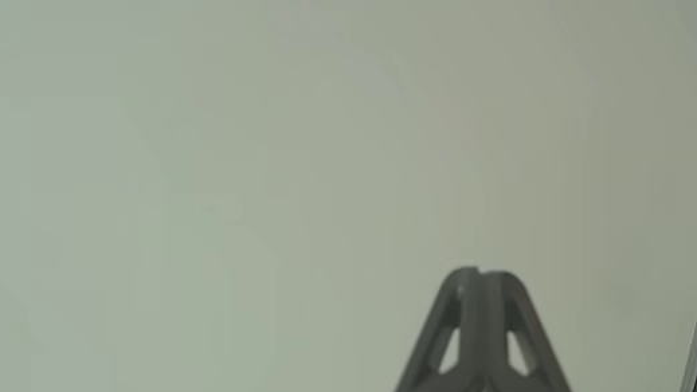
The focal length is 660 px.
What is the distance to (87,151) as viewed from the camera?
0.74 m

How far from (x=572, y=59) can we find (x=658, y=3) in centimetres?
10.2

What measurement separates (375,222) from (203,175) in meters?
0.19

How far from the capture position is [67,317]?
0.84 metres

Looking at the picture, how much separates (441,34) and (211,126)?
25.7cm

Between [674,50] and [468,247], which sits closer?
[674,50]

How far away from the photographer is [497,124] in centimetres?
71.1

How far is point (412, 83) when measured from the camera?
0.70m

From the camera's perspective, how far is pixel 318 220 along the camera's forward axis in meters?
0.77

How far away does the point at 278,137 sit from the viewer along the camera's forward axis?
0.73 meters

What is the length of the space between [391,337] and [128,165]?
1.203 feet

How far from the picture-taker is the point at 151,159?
2.433 ft

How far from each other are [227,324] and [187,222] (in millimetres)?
146

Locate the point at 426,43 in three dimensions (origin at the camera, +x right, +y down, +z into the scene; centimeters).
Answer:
(8.0, -15.5, 67.9)

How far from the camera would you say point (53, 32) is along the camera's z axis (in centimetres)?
68.7

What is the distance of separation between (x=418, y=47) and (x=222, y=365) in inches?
18.61

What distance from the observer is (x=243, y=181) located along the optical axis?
753mm

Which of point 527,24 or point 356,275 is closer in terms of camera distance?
point 527,24

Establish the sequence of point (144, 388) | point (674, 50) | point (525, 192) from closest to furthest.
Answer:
point (674, 50)
point (525, 192)
point (144, 388)

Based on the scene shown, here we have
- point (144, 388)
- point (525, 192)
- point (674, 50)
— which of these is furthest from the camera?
point (144, 388)

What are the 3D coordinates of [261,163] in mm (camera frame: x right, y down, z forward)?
(-91, -35, 743)

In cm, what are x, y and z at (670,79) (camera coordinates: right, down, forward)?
(34.6, -12.7, 67.5)
